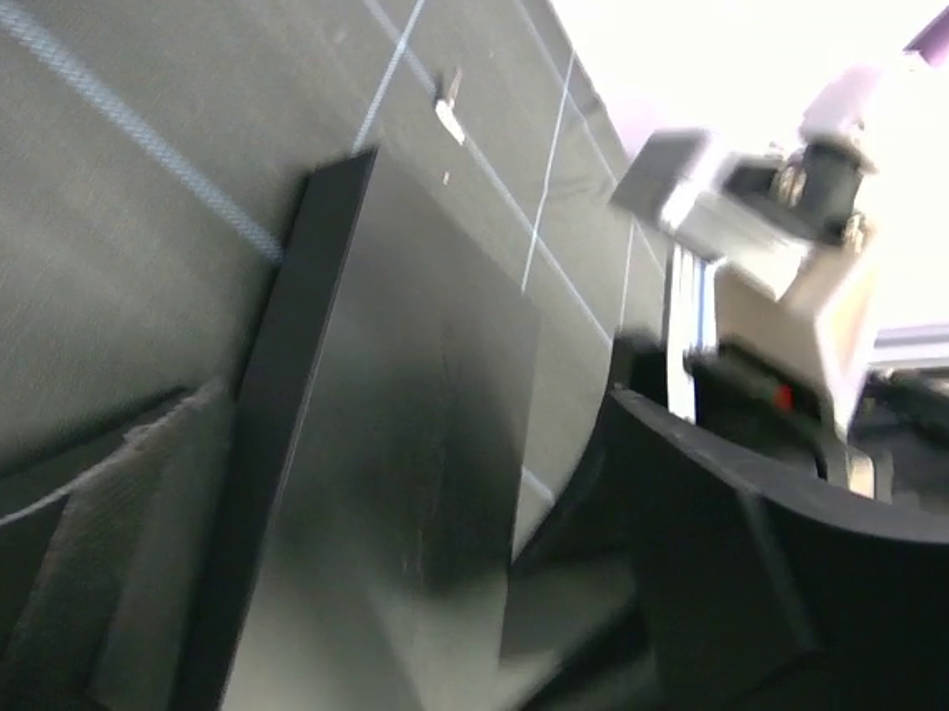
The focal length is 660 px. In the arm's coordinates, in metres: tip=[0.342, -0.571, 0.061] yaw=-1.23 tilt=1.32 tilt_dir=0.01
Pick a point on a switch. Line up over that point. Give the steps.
Switch: at (378, 412)
Where the gripper would land: (366, 401)
Gap right in the image ≈ 0.004 m
Gap up in the image ≈ -0.003 m
Image right, in the arm's axes = (cos(yaw), sin(yaw)) = (cos(-1.23), sin(-1.23)) = (0.334, -0.942)
Image up, in the arm's axes = (-sin(yaw), cos(yaw)) = (0.942, 0.334)
Move = gap right · image right + gap up · image up = 0.004 · (0.334, -0.942) + (-0.003) · (0.942, 0.334) = (-0.001, -0.005) m
Goal = tip + move = (0.342, -0.571) + (-0.001, -0.005) = (0.341, -0.576) m
Length of the move = √((-0.001)² + (-0.005)²) = 0.005 m
Already lined up (within 0.02 m)? 0.005 < 0.02, so yes
